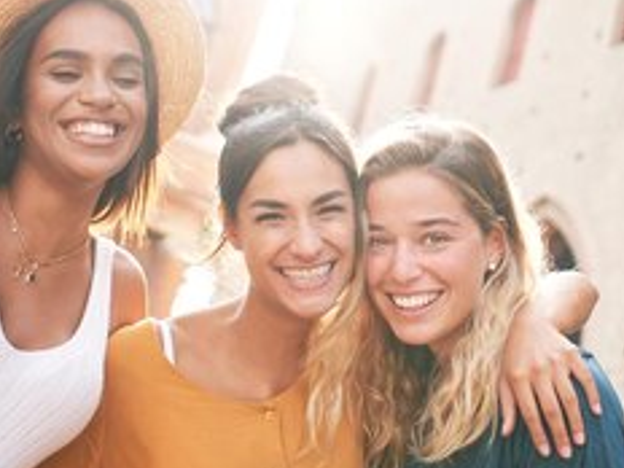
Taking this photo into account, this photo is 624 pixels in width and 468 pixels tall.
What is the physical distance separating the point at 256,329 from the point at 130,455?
34 centimetres

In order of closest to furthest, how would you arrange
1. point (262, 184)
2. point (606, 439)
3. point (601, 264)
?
1. point (606, 439)
2. point (262, 184)
3. point (601, 264)

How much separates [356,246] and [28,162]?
0.66 m

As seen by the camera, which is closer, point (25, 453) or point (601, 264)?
point (25, 453)

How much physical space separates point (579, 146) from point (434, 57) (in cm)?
620

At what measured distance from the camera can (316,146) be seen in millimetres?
2337

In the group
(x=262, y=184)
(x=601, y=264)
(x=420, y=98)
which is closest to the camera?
(x=262, y=184)

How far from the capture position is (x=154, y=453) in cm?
221

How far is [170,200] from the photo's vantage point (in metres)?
22.0

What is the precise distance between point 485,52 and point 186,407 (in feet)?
60.4

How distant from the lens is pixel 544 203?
17010mm

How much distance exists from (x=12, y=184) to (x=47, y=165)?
8cm

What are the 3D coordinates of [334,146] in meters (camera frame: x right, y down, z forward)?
(0.05, -0.18, 2.35)

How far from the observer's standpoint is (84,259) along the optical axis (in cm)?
229

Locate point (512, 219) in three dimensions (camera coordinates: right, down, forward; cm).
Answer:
(41, -3, 236)

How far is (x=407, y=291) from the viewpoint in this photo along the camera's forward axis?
2249 millimetres

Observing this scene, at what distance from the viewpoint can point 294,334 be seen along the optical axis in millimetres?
2370

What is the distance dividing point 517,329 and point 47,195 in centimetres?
93

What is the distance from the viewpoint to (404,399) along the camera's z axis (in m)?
2.29

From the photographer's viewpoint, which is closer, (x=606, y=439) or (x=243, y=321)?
(x=606, y=439)

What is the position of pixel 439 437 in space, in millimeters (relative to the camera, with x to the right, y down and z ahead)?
(232, 365, 2105)

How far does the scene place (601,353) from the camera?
1503cm
